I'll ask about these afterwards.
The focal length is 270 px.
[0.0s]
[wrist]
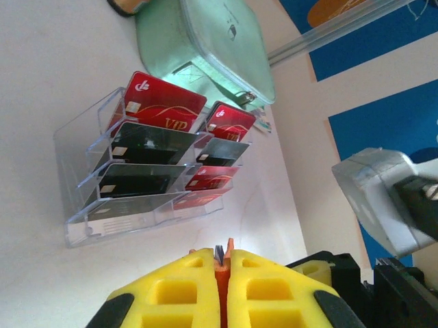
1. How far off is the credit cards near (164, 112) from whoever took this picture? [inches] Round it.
In camera coordinates, the credit cards near (164, 112) has a depth of 9 inches.
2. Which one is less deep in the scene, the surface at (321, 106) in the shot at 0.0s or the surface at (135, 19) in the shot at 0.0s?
Between the surface at (321, 106) in the shot at 0.0s and the surface at (135, 19) in the shot at 0.0s, the one more in the foreground is the surface at (135, 19) in the shot at 0.0s.
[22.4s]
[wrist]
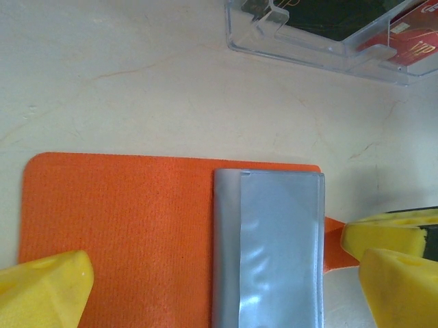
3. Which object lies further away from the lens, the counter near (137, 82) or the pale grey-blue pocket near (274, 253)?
Of the two, the counter near (137, 82) and the pale grey-blue pocket near (274, 253), the farther is the pale grey-blue pocket.
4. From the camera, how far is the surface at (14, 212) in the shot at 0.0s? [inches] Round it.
The range from the camera to the surface at (14, 212) in the shot at 0.0s is 8 inches.
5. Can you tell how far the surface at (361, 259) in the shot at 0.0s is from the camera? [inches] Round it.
The camera sees the surface at (361, 259) in the shot at 0.0s at a depth of 27 inches.
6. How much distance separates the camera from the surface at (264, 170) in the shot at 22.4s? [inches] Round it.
From the lens, the surface at (264, 170) in the shot at 22.4s is about 5 inches away.
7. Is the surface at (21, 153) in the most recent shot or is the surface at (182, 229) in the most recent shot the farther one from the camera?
Depth comparison of the surface at (21, 153) in the most recent shot and the surface at (182, 229) in the most recent shot: the farther is the surface at (182, 229) in the most recent shot.
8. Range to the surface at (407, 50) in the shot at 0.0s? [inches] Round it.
From the lens, the surface at (407, 50) in the shot at 0.0s is about 26 inches away.
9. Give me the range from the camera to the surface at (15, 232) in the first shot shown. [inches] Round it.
The surface at (15, 232) in the first shot shown has a depth from the camera of 8 inches.
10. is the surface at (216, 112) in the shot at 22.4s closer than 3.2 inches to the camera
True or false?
False
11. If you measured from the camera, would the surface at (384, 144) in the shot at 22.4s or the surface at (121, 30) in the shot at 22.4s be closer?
Between the surface at (384, 144) in the shot at 22.4s and the surface at (121, 30) in the shot at 22.4s, the one closer to the camera is the surface at (121, 30) in the shot at 22.4s.
